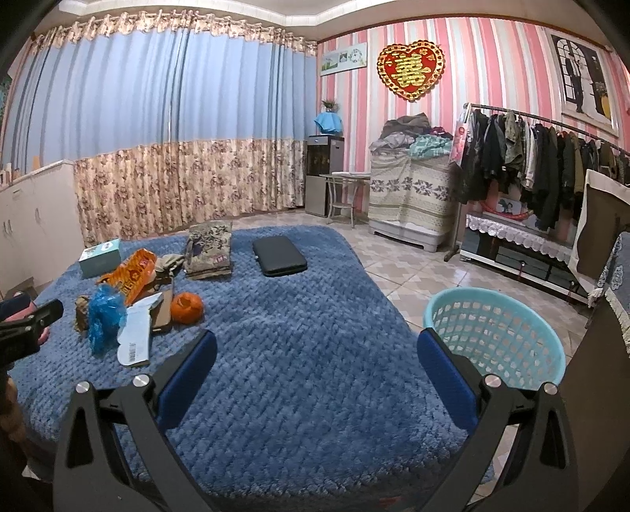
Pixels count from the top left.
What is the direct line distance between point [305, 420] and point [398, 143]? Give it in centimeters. 218.8 cm
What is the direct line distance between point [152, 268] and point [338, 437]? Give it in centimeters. 35.7 cm
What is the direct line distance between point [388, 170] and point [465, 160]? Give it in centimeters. 73.7 cm
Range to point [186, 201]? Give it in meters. 2.301 m
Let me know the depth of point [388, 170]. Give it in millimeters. 2053 mm
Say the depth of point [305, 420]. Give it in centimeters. 17.8 cm
